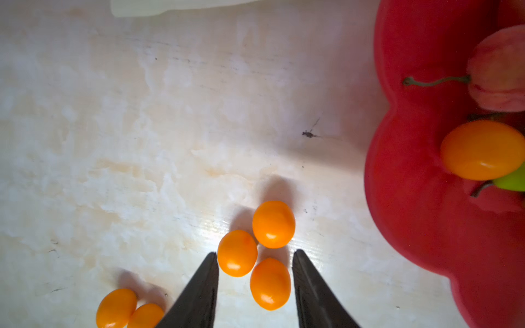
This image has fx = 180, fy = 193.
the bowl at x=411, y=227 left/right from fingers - right by 3.5in
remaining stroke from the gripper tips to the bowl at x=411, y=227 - 0.5in
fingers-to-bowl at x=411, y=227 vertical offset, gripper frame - up by 0.3in
